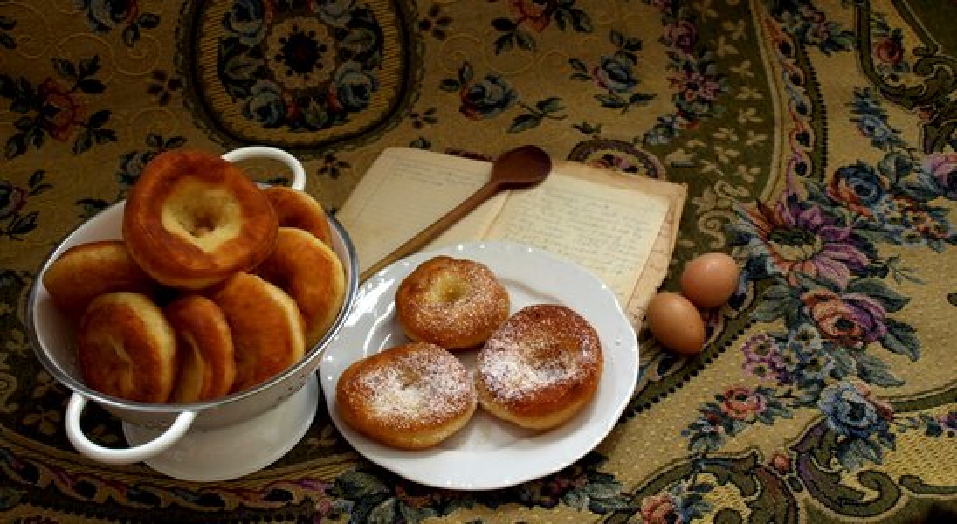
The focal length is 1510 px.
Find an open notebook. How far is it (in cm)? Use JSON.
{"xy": [531, 217], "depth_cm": 144.8}
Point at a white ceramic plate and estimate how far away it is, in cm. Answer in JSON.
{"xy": [488, 434], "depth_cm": 122.5}
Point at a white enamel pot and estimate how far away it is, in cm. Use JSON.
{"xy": [166, 416], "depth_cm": 112.0}
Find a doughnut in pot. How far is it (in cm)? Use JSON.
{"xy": [196, 220], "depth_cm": 117.1}
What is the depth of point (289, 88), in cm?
153.8
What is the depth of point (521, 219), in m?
1.45
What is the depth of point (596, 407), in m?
1.23
